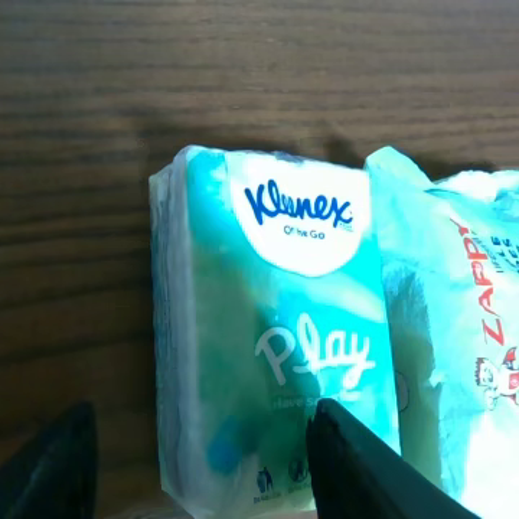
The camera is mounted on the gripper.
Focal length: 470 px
Along where the gripper points, the separation between its tips and the Zappy wipes pack at (x=502, y=410) is 0.01 meters.
The lateral offset of the Zappy wipes pack at (x=502, y=410) from the gripper fingertips is 0.07 meters right.
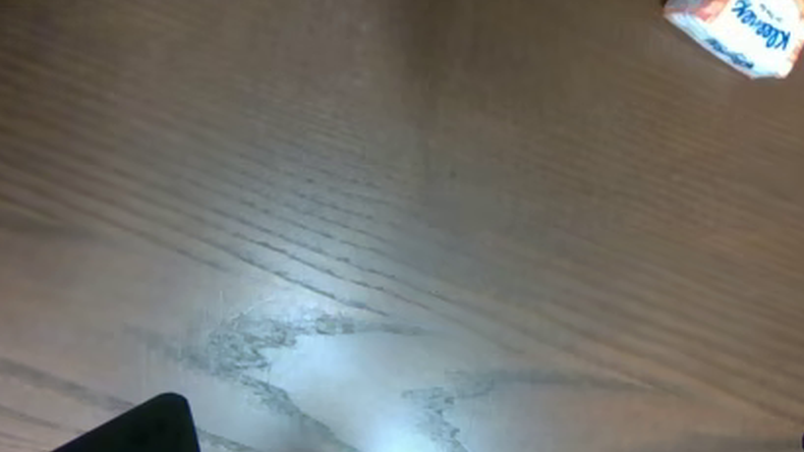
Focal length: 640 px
Along where the gripper points, the separation between its tips and the orange pack at (x=747, y=0) is 0.19 meters.
The lateral offset of the orange pack at (x=747, y=0) from the gripper fingertips is 0.10 meters right.
